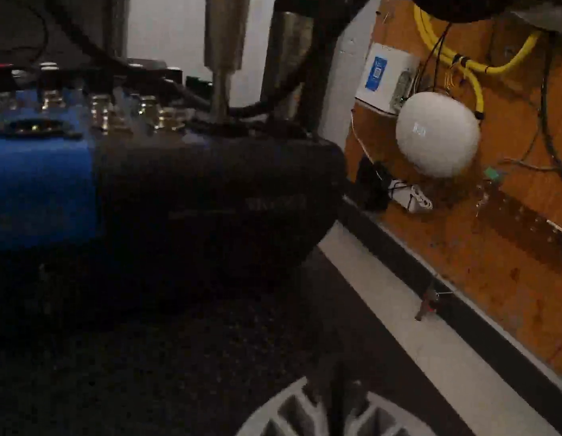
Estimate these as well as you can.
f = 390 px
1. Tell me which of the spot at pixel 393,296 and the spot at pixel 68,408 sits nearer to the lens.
The spot at pixel 68,408.
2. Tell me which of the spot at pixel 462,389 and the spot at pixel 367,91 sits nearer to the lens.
The spot at pixel 462,389.
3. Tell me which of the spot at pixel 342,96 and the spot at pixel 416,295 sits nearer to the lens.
The spot at pixel 416,295.
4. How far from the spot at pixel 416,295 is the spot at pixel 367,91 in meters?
About 0.74 m.
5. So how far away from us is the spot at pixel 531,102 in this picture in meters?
About 0.90 m.
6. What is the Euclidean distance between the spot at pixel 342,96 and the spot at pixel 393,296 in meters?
About 0.90 m.
